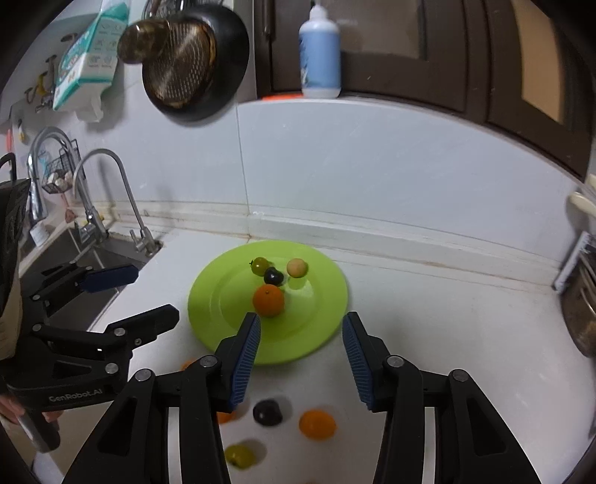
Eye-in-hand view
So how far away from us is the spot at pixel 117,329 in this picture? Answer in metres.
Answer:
Around 0.089 m.
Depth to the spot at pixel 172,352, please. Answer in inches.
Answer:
About 9.5 in.
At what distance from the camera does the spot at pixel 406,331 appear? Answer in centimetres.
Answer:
Close to 26.4 cm.
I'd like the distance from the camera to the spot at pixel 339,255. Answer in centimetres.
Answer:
I'd estimate 38.6 cm.
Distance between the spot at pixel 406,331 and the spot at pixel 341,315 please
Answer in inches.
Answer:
Around 3.6 in, point to point.
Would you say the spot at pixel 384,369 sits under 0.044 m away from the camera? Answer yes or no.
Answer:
no
